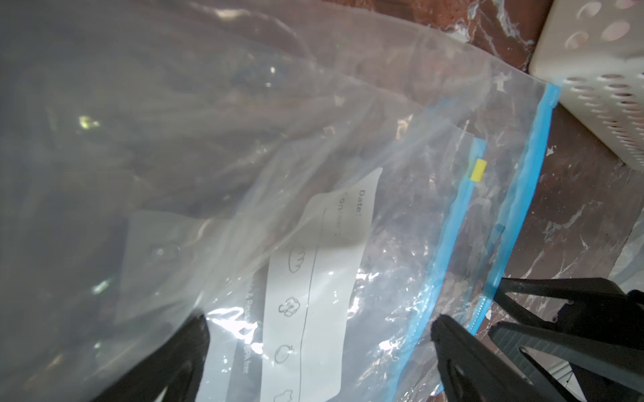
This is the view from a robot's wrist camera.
Aiming the tool tip at the bag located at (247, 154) without moving forward requires 1.2 in left and 2.4 in up.
The up/down offset of the white printed label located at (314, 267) from the tool axis, in the tool frame, is 0.2 in up.
Distance from the fingertips to the white perforated basket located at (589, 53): 7.9 in.
